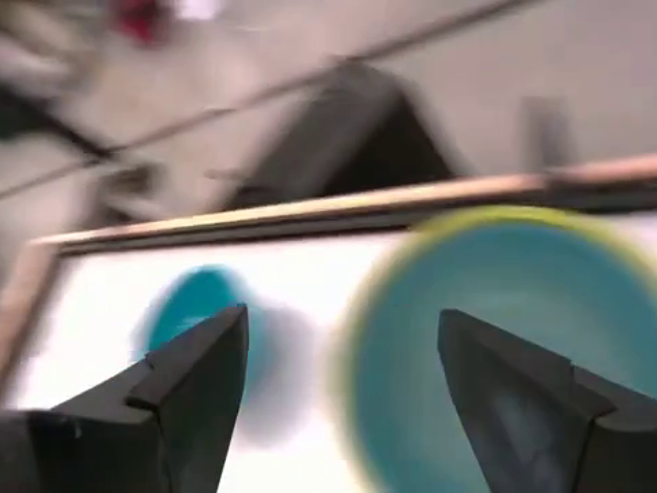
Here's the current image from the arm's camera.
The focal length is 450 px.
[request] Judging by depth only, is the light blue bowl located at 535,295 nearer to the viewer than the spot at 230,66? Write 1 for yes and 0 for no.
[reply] 1
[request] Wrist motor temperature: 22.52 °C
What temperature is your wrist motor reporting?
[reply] My wrist motor is reporting 22.52 °C.
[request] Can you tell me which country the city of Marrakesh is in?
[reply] Morocco
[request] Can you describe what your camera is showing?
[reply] A blurry view past two dark gripper fingers shows a large blue-green round object with a yellow-green rim and a smaller teal item on a white surface with a wood-coloured edge, with a tiled floor beyond.
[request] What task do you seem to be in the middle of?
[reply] I seem to be moving my open gripper over a white surface to handle the round blue-green items on it.
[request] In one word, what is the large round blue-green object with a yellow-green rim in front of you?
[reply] Bowl
